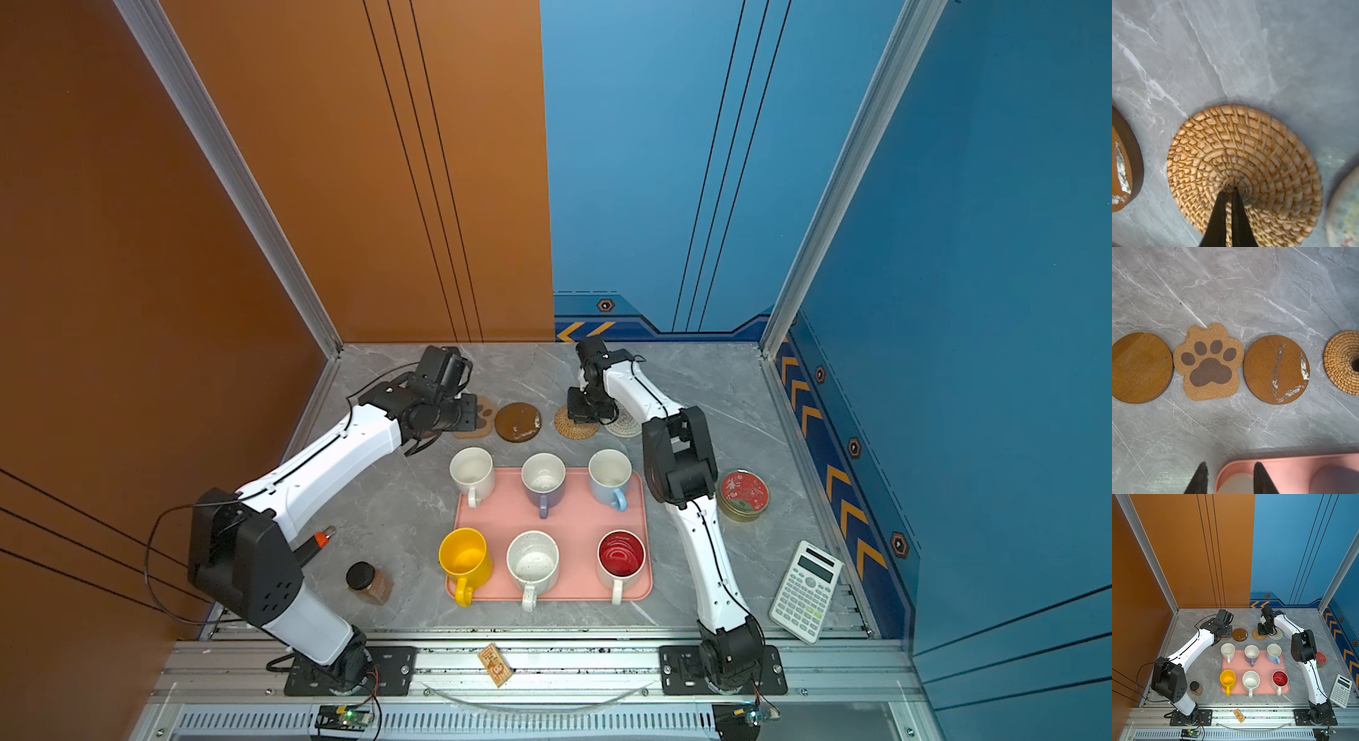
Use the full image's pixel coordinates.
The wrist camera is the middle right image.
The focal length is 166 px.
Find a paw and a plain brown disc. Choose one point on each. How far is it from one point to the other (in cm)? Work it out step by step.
Paw: at (1208, 364), depth ≈ 27.3 cm
Plain brown disc: at (1137, 367), depth ≈ 26.4 cm
Gap across the image ≈ 11.2 cm
Depth gap = 27.3 − 26.4 = 0.9 cm
Total distance = √(gap across the image² + depth gap²) = √(11.2² + 0.9²) = 11.2 cm
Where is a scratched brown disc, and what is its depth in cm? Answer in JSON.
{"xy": [1275, 369], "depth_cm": 27.1}
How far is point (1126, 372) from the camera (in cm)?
26.2
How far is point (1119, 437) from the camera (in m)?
0.26
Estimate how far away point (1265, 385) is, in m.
0.27
